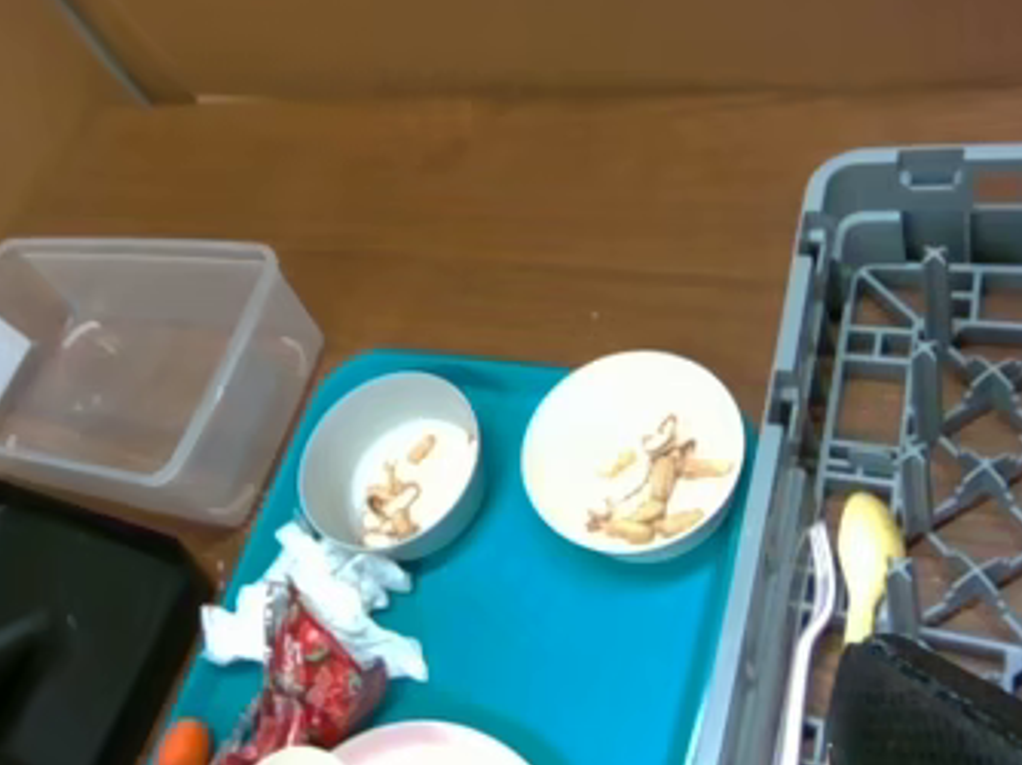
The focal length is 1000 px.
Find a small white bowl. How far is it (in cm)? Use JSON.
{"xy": [622, 390], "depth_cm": 57.7}
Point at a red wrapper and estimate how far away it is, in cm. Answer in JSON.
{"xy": [322, 693], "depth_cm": 53.0}
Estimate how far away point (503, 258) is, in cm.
71.9
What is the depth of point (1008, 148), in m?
0.47
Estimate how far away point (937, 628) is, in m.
0.45
